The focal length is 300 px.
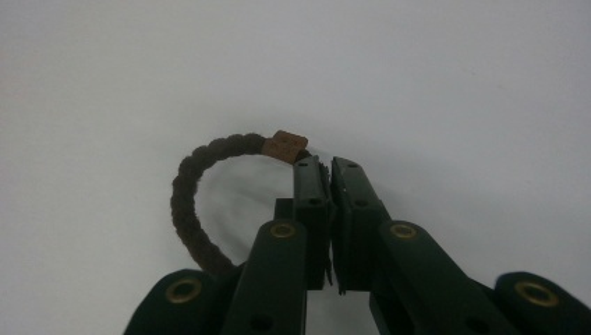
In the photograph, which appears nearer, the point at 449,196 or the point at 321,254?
the point at 321,254

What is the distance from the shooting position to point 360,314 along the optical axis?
11.8cm

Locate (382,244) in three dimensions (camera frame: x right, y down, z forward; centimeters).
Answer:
(2.0, 1.7, 6.8)

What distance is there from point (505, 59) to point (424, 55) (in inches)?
1.82

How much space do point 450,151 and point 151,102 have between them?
15.6 centimetres

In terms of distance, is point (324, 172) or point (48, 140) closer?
point (324, 172)

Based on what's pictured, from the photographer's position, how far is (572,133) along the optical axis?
15.2 cm

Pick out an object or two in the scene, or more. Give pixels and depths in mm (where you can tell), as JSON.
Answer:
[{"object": "dark braided ring", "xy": [184, 189]}, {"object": "small brown tag", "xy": [286, 144], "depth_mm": 100}]

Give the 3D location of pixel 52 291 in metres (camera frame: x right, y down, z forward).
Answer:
(-0.099, 0.050, 0.123)

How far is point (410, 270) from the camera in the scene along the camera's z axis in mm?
59

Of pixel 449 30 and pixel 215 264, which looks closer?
pixel 215 264

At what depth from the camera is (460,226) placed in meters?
0.132

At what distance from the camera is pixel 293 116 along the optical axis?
157mm

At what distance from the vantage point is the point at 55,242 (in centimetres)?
13.1

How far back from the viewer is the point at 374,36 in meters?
0.180

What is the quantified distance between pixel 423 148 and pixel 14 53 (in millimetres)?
236

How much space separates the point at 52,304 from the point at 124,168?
0.062m

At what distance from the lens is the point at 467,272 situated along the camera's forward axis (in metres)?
0.125
